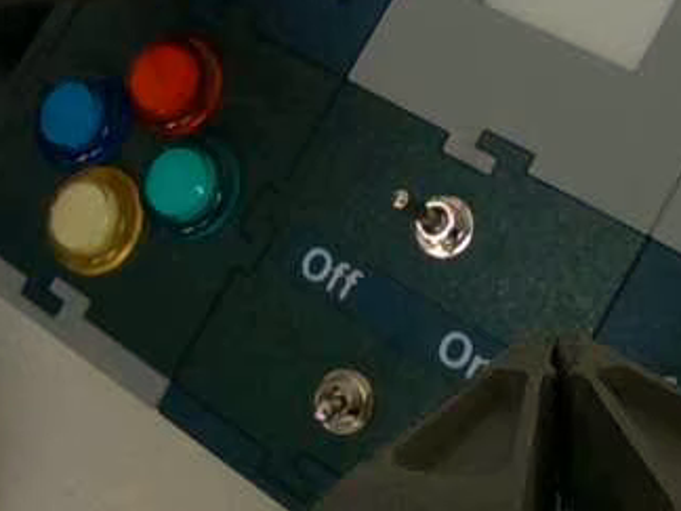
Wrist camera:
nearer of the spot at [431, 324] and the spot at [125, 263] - the spot at [431, 324]
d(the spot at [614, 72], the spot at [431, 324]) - 0.083 m
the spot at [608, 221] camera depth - 0.221 m
